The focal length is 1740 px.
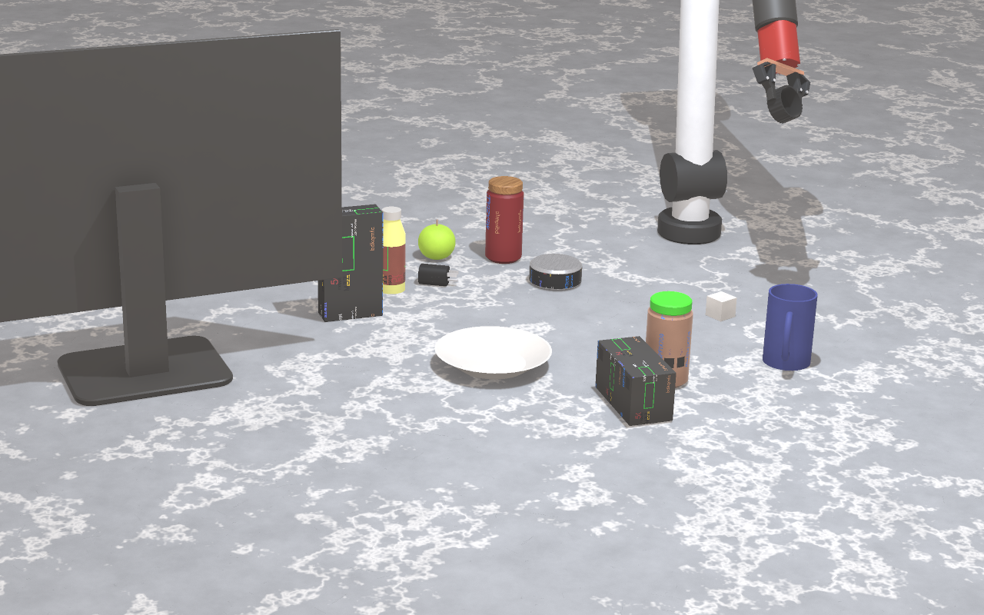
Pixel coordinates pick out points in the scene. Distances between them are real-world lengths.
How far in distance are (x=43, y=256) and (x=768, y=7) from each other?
3.732ft

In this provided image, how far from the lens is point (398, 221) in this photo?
8.920ft

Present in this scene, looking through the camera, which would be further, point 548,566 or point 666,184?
point 666,184

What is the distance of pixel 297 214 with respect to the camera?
2.456 m

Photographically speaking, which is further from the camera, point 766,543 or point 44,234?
point 44,234

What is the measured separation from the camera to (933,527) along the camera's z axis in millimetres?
2099

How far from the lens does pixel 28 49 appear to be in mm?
4123

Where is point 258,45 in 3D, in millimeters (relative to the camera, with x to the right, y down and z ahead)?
(-314, -353, 2343)

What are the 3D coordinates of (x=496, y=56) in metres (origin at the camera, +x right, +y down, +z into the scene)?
(0.010, -0.603, 4.179)

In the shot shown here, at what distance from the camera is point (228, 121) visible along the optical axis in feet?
7.758

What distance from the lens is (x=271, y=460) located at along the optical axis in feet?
7.266

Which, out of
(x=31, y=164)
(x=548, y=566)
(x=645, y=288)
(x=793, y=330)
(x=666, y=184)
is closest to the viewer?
(x=548, y=566)

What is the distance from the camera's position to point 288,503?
2.112 metres

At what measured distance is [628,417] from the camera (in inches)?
91.87

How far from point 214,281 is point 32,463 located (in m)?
0.392

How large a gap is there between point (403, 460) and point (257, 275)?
405mm

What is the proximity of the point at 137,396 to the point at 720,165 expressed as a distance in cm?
112.5
